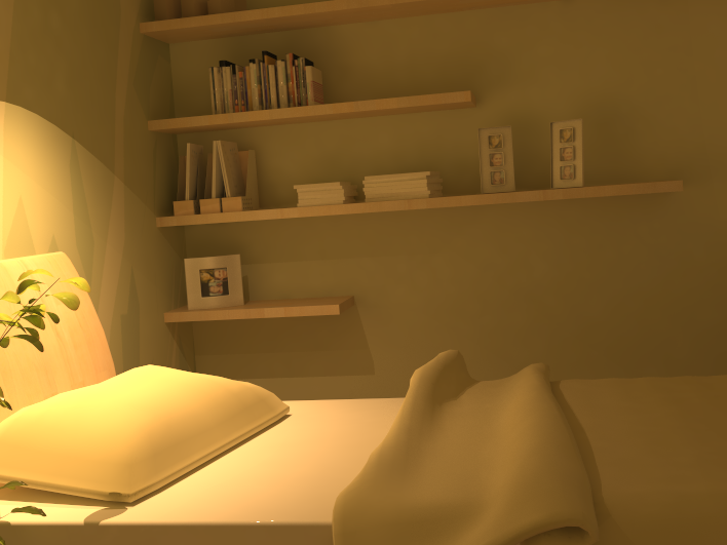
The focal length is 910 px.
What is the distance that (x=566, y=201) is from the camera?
12.3 feet

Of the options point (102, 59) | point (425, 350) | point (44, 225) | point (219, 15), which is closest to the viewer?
point (44, 225)

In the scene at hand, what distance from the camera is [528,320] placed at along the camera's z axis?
3.82 metres

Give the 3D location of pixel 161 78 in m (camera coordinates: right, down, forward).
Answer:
(-0.87, -0.84, 3.90)

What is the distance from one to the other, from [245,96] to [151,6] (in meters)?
0.59

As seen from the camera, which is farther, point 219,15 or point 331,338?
point 331,338

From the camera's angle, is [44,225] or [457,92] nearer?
[44,225]

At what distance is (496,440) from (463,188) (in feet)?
6.24

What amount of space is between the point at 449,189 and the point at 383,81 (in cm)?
54

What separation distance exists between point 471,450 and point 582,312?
6.15 ft

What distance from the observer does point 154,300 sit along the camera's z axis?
146 inches

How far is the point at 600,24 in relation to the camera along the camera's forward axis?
3.65 m

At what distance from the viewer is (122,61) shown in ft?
11.6

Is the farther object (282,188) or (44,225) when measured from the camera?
(282,188)

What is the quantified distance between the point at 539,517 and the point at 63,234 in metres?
2.04

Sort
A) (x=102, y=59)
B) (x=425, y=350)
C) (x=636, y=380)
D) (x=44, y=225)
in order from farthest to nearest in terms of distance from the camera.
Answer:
(x=425, y=350), (x=102, y=59), (x=44, y=225), (x=636, y=380)

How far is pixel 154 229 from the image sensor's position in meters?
3.75

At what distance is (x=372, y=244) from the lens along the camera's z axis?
3.91 metres

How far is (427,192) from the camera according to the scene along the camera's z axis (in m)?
3.58

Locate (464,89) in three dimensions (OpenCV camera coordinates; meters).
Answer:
(0.42, -0.76, 3.78)

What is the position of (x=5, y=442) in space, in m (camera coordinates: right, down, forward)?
(-0.82, 0.39, 2.08)

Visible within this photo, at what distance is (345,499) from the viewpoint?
5.76 feet

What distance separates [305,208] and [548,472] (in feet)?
7.07
